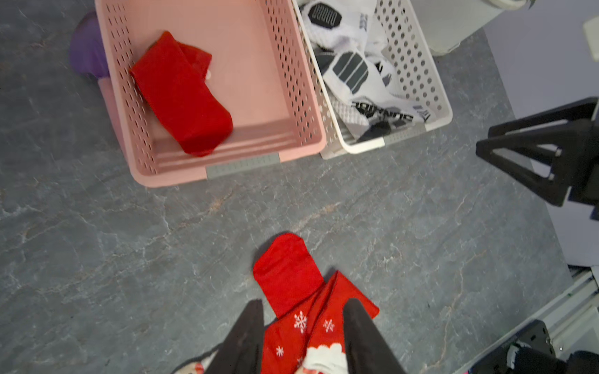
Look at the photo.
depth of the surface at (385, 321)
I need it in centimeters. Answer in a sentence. The surface at (385, 321) appears at a camera distance of 36.9 cm.
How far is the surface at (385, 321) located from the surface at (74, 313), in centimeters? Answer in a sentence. The distance separating the surface at (385, 321) and the surface at (74, 313) is roughly 39.8 cm.
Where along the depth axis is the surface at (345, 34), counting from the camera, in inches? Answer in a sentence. From the viewpoint of this photo, the surface at (345, 34) is 14.1 in away.
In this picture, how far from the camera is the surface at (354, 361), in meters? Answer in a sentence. Along the camera's viewing axis, the surface at (354, 361) is 0.080 m out.
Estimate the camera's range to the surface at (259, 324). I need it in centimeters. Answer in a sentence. The camera sees the surface at (259, 324) at a depth of 8.7 cm.
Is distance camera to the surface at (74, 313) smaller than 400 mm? Yes
